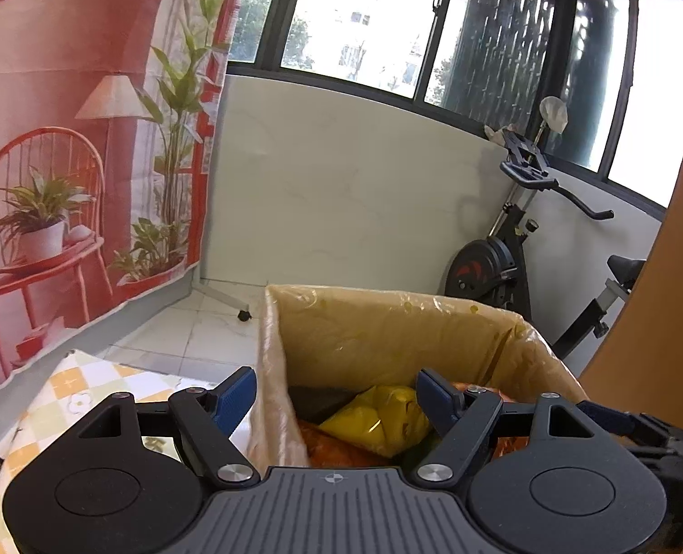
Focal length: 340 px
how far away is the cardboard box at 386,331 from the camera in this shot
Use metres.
That's 0.331 metres.
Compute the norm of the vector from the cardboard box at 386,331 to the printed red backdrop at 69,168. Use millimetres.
I get 842 millimetres.
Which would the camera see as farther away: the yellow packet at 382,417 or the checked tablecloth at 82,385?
The checked tablecloth is further away.
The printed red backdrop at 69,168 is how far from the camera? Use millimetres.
About 609 millimetres.
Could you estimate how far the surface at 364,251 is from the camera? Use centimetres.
Estimated at 166.4 centimetres.
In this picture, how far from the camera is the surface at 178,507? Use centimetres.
Around 4.4 centimetres.
